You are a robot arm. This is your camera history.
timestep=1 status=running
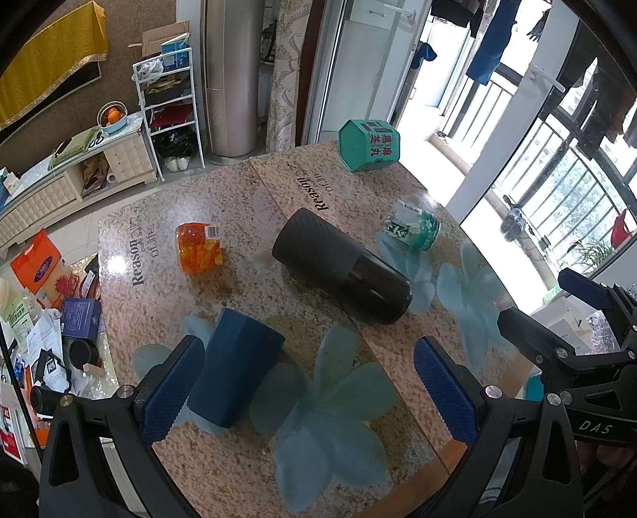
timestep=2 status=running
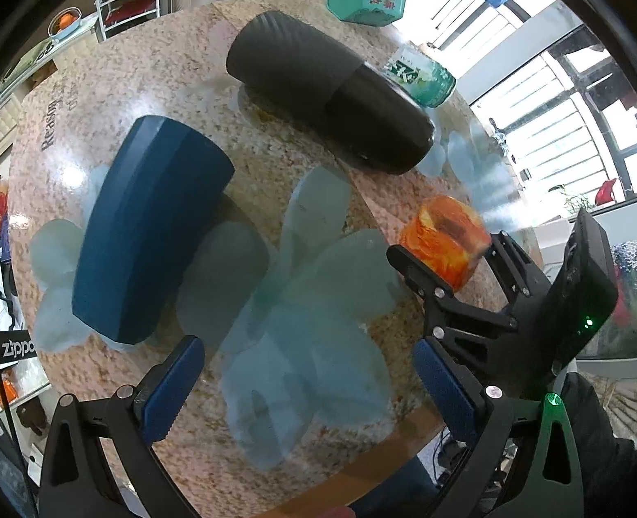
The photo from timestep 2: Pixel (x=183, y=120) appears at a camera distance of 16.9 cm.
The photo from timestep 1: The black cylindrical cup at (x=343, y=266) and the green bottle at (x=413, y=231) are 15.1 cm apart.
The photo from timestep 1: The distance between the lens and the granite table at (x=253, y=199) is 40.7 cm.
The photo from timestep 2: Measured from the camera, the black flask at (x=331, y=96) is 15.2 cm away.
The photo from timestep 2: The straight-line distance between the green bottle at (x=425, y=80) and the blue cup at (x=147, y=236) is 30.7 cm.
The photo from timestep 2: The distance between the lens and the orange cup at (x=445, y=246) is 15.2 cm.
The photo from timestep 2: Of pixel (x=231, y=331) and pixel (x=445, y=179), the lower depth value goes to pixel (x=231, y=331).
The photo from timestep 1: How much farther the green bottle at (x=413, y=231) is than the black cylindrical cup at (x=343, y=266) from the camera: 8.2 cm.
